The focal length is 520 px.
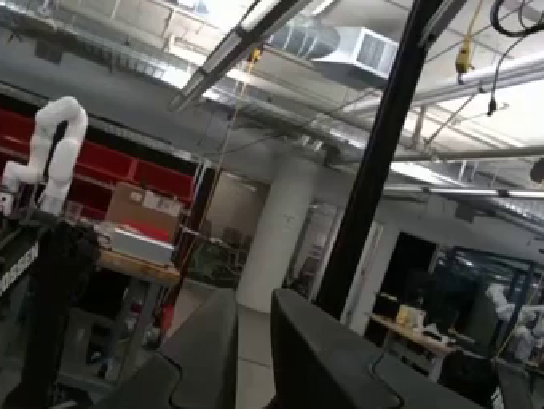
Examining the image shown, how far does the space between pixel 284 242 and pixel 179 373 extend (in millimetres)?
5504

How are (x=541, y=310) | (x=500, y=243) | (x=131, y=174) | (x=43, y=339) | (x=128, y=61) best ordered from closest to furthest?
(x=43, y=339) < (x=131, y=174) < (x=128, y=61) < (x=541, y=310) < (x=500, y=243)

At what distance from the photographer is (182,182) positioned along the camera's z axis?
4613 mm

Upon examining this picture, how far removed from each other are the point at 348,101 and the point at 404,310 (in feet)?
6.955

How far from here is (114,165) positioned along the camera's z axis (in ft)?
14.375

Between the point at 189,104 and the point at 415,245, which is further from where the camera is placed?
the point at 415,245

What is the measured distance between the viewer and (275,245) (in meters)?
5.545

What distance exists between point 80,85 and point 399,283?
3.737m

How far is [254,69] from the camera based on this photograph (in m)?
4.804

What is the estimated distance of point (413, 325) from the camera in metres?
5.124

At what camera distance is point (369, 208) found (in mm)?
775

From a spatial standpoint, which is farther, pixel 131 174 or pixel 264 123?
pixel 264 123

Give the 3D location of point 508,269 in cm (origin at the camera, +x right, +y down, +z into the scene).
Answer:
(228.6, 63.9, 532.9)

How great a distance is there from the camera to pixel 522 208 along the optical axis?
5.482 meters

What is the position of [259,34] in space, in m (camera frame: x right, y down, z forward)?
(-0.083, -0.978, 3.031)

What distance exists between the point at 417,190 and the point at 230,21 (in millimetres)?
2683

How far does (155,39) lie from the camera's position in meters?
4.553

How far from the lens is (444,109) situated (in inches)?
182.54

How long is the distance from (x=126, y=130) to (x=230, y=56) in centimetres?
162.5

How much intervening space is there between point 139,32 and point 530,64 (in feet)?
9.965

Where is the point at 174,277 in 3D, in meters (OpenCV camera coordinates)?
(-0.461, 0.341, 2.389)

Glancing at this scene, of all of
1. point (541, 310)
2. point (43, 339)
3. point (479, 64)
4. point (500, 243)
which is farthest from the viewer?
point (500, 243)
